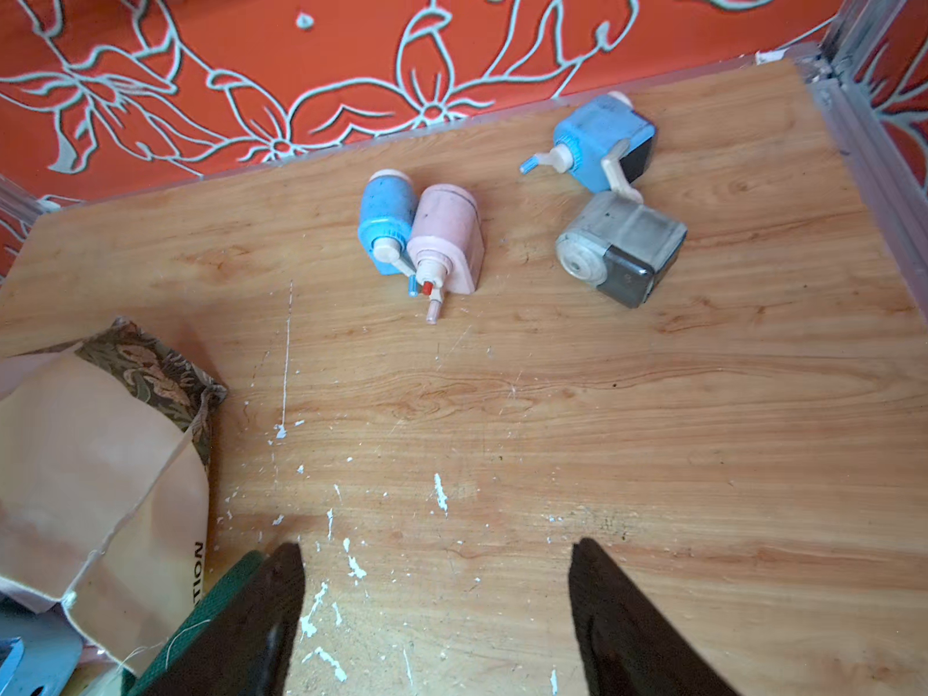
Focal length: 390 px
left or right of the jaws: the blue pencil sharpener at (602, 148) right
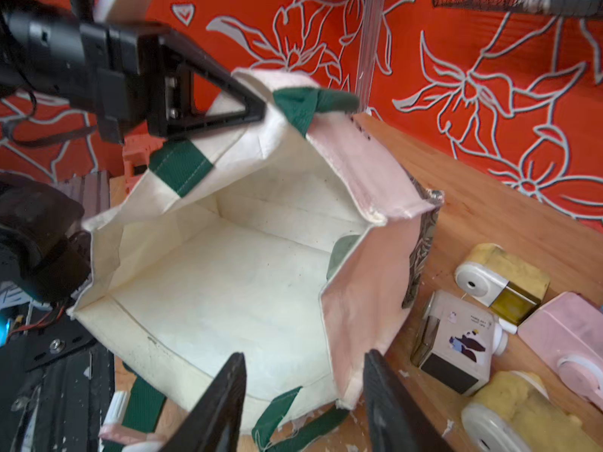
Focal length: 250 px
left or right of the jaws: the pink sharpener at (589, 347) right
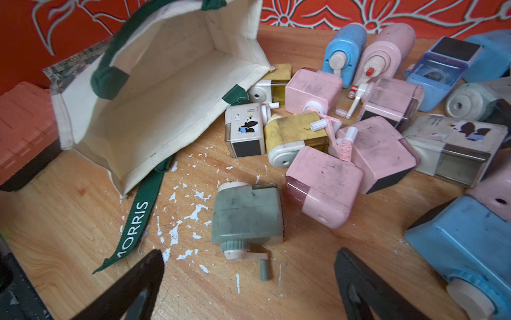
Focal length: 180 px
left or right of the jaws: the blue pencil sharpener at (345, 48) right
